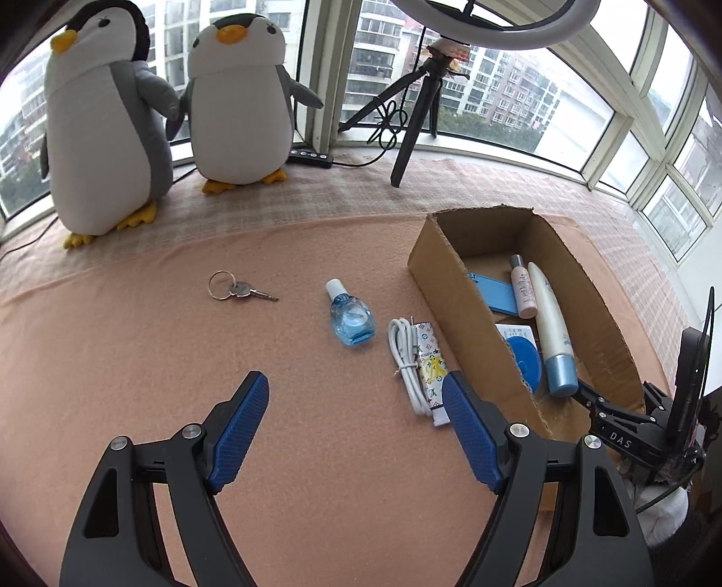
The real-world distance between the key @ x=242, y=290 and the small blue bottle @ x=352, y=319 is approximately 3.6 inches.
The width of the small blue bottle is 1.1 inches.
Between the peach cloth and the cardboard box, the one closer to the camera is the peach cloth.
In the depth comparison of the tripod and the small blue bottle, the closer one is the small blue bottle.
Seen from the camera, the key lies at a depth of 8.3 inches.
